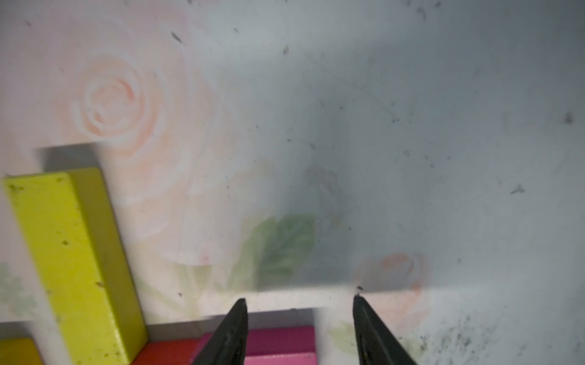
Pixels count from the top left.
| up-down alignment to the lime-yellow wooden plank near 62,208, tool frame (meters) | up 0.04 |
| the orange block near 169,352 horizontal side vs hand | left |
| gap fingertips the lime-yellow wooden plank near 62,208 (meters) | 0.11 |
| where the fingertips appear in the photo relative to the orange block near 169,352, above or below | above |
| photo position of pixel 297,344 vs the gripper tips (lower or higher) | lower |
